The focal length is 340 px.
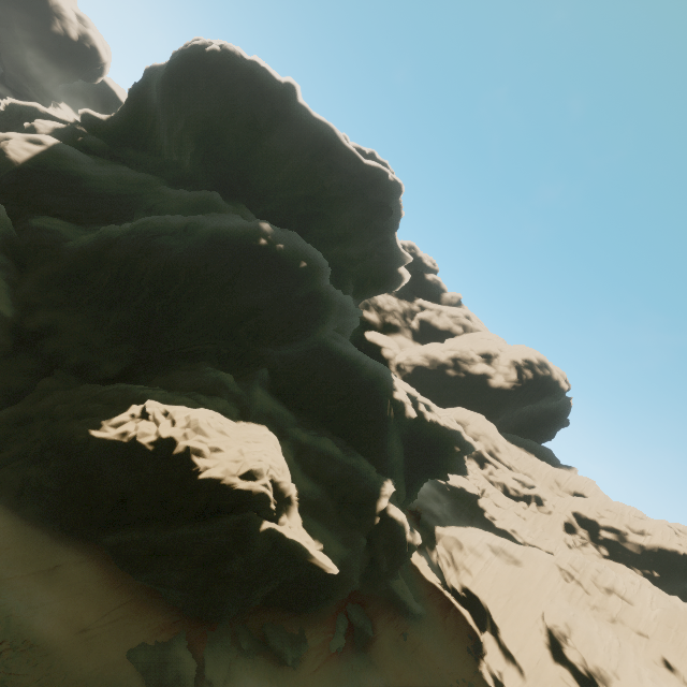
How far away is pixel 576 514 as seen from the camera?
55531 millimetres

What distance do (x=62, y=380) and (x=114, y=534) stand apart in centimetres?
1350

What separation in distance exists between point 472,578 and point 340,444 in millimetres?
26974

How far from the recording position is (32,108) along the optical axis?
45.9 metres

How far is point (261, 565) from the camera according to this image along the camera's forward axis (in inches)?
734

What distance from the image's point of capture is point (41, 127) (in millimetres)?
42625

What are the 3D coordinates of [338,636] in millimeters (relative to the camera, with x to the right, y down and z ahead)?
(-383, 23165, 27203)

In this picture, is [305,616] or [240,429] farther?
[305,616]

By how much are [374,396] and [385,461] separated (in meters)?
7.18

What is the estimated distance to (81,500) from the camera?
698 inches

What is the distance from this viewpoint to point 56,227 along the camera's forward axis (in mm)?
31828

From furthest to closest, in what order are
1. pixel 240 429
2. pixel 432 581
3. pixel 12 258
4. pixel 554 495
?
pixel 554 495 > pixel 432 581 > pixel 12 258 > pixel 240 429

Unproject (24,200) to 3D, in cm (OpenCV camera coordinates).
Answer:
(-3213, -1442, 3456)

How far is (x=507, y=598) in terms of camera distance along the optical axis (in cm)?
3953

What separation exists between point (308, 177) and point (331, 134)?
6.53 meters

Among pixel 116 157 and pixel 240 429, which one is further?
pixel 116 157

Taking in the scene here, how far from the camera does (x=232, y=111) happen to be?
43438mm

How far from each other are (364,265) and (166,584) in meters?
55.1

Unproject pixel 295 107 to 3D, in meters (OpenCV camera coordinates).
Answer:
(-6.41, -31.64, 46.12)

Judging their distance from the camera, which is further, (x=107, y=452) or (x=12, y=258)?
(x=12, y=258)

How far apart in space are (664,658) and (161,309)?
55.4 metres

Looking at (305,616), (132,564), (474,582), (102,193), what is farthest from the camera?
(474,582)

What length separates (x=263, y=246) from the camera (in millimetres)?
30484
